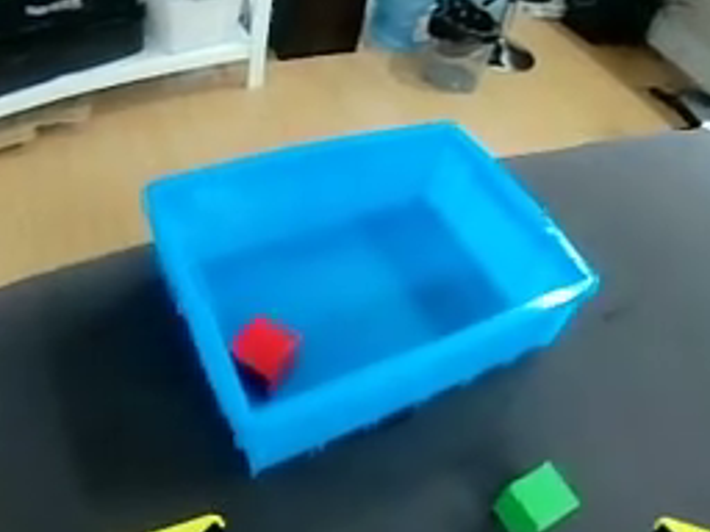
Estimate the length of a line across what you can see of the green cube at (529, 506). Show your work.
Actual span ≈ 4.2 cm
Endpoints: (502, 525), (567, 482)
Span in pixels = √((567 - 502)² + (525 - 482)²) = 78 px
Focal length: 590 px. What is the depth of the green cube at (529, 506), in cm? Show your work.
Depth = focal length · actual span / span in pixels = 590 · 4.2 / 78 = 31.8 cm
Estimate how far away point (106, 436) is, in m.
0.278
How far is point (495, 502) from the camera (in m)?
0.315
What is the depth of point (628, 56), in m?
2.749
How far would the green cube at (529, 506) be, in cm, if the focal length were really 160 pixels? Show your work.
Depth = focal length · actual span / span in pixels = 160 · 4.2 / 78 = 8.6 cm
